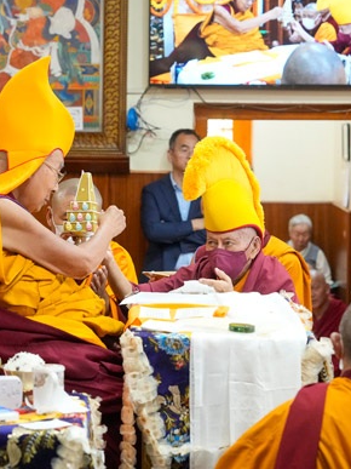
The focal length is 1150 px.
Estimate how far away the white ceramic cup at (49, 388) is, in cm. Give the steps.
Opposite edges: (49, 363), (49, 412)
Real size: about 13.5 cm
Apparent size = 412 - 363 = 49 px
Distance from the camera = focal length * real size / apparent size = 1150 * 13.5 / 49 = 316.8 cm
